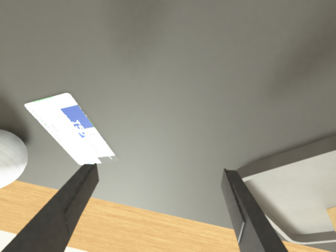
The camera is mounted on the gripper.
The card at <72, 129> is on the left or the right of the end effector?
I'd say left.
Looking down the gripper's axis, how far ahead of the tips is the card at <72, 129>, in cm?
About 6.0 cm, forward only.
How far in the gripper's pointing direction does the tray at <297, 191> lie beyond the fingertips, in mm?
Close to 40 mm.
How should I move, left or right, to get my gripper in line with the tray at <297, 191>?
Right for the tray at <297, 191>.
